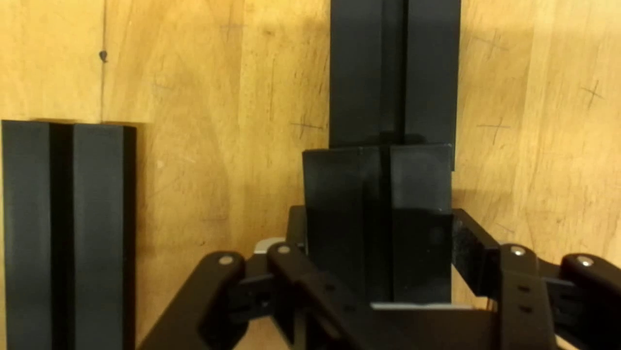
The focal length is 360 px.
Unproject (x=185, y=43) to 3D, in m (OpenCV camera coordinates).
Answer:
(-0.068, -0.072, 0.193)

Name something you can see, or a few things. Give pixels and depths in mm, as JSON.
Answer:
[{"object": "grooved black bar", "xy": [420, 190], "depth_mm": 152}]

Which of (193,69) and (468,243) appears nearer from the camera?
(468,243)

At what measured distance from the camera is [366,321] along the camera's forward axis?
0.256 ft

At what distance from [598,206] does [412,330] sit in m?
0.18

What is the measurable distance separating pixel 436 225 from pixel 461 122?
2.71 inches

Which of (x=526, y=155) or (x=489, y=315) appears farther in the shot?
(x=526, y=155)

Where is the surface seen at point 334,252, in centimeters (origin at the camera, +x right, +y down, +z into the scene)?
(1.0, 3.3, 15.6)

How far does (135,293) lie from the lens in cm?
20.3

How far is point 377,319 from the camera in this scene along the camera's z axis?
0.08m

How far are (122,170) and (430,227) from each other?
0.15m

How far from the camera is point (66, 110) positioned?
0.20 m

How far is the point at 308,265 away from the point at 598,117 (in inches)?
7.21

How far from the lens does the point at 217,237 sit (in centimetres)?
20.1

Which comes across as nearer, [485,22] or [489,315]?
[489,315]

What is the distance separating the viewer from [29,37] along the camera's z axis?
0.20m

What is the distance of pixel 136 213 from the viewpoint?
0.20 meters

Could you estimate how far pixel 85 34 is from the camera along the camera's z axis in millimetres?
194
